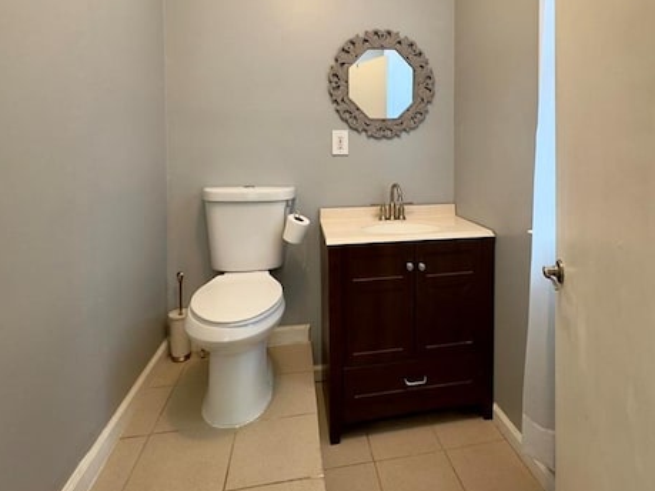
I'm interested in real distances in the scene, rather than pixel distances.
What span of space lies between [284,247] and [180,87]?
0.91 metres

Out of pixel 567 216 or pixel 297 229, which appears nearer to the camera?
pixel 567 216

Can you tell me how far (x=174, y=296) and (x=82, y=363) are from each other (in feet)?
3.07

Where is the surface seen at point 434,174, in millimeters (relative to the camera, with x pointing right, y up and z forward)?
(570, 374, 2287)

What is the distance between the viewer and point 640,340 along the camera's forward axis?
0.67 metres

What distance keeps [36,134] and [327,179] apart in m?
1.30

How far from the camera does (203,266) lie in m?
2.31

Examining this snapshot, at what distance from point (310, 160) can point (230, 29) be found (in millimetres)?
720

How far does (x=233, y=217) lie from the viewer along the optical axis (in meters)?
2.07

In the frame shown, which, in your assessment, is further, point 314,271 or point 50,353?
point 314,271

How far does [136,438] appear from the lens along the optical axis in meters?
1.63

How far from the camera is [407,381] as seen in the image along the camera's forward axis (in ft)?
5.80

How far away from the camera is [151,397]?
1884mm

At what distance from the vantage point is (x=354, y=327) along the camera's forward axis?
5.65 ft

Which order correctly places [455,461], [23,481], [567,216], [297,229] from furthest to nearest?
[297,229] → [455,461] → [23,481] → [567,216]

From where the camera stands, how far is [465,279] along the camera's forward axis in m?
1.75

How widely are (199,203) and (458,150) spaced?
1.33 m

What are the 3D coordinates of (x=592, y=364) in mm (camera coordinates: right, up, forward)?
(521, -234, 818)

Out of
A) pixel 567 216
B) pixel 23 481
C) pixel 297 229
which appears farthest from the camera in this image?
pixel 297 229

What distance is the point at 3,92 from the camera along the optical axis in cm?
106

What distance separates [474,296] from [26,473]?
1494 millimetres

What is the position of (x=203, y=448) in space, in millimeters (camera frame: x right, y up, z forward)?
(-411, -685, 1543)

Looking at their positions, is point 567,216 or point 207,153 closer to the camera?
point 567,216
